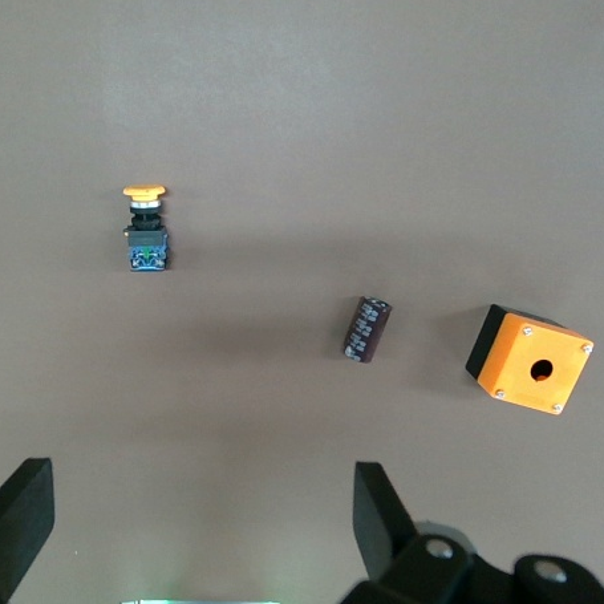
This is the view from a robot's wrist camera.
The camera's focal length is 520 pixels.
To avoid crossing, the arm entering from the image's left edge should take which object, the yellow-capped button at (148, 226) or the small dark cylinder at (368, 327)? Answer: the yellow-capped button
If someone meant to list the yellow-capped button at (148, 226) and the small dark cylinder at (368, 327) from right to left but mistakenly went left to right, which would they name first, the yellow-capped button at (148, 226) or the small dark cylinder at (368, 327)? Answer: the yellow-capped button
